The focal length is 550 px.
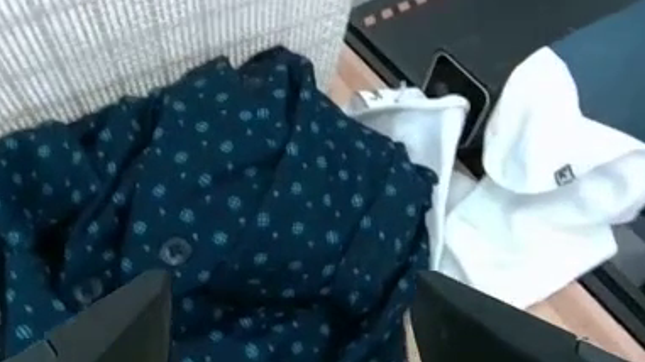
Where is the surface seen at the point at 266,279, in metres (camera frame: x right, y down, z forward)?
(-0.021, 0.037, 0.203)

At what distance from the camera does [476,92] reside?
29.3 cm

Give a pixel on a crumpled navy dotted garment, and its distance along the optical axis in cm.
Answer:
(226, 257), 19.7 cm

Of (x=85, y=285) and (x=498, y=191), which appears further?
(x=498, y=191)

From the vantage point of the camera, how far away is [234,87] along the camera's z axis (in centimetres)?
21.9

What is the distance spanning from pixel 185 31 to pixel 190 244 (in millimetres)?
118

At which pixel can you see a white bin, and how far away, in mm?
(38, 29), 220 mm

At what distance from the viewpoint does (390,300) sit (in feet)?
0.75

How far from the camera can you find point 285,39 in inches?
11.96

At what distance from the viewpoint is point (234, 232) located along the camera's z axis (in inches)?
7.80

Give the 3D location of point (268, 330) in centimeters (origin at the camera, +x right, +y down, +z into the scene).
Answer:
(-2.1, 5.8, 21.0)

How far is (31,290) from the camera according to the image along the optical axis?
0.18m

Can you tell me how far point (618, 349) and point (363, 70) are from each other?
0.701 feet

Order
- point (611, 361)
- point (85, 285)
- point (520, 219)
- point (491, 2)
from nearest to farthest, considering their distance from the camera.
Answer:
point (611, 361) < point (85, 285) < point (520, 219) < point (491, 2)

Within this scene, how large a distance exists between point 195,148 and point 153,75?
3.54 inches

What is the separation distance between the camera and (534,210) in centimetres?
26.5

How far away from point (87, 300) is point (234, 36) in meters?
0.15

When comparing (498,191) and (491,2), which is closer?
(498,191)

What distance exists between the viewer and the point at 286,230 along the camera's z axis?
0.670 feet
